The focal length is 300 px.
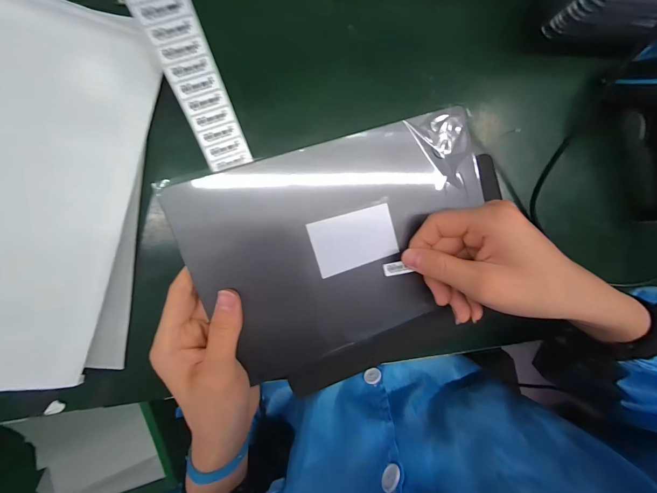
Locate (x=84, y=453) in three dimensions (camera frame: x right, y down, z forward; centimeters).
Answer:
(-45.7, 38.8, 56.8)

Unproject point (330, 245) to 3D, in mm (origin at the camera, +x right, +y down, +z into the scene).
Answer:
(2, -1, 246)

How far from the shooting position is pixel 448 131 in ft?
0.85

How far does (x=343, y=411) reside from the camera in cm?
30.9

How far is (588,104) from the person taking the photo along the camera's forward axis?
0.31m

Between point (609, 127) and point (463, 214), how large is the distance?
0.780ft

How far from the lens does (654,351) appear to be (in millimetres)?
236

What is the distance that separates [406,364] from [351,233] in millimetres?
209

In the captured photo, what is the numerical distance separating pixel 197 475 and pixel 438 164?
0.32 metres

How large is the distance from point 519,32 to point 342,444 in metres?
0.42

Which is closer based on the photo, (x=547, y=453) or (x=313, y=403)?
(x=547, y=453)

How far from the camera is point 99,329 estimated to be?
24.1 centimetres

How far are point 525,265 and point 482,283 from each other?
2.9 cm

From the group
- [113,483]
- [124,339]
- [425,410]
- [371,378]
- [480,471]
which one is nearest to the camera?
[480,471]

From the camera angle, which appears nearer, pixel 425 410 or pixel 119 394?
pixel 119 394

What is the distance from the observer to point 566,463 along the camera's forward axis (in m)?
0.24

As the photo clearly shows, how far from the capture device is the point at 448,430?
0.27 metres

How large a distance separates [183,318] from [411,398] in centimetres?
24.1

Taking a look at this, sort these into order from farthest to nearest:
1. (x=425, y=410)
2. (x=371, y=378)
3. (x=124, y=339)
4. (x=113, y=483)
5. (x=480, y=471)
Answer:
(x=113, y=483)
(x=371, y=378)
(x=425, y=410)
(x=124, y=339)
(x=480, y=471)

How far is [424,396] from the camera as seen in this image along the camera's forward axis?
0.33 metres

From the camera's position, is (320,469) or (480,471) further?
(320,469)

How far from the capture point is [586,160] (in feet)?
1.08

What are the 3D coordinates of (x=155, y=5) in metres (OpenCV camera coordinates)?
(-0.103, -0.143, 0.180)
